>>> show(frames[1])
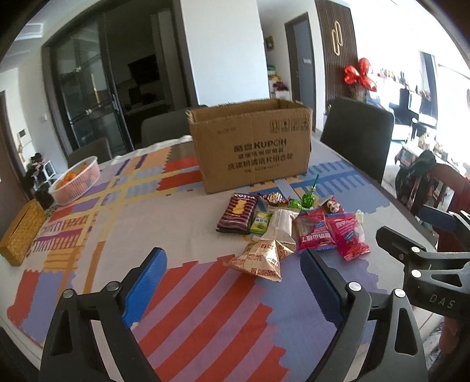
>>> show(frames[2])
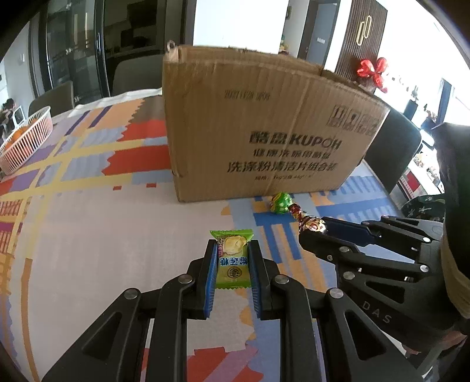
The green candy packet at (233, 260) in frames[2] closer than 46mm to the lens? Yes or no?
no

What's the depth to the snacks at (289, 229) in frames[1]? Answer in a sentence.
That's 243mm.

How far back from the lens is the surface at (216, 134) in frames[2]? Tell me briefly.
Close to 134mm.

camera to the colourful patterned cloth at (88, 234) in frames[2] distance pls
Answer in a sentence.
The colourful patterned cloth at (88, 234) in frames[2] sits about 158mm away.

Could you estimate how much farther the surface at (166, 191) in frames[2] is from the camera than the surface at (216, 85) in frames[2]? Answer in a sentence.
I'd say 108mm.

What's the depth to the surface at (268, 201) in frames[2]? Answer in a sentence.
It's roughly 217mm from the lens.

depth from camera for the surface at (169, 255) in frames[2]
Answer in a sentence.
That's 163mm.

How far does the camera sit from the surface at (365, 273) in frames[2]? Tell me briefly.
80mm from the camera.

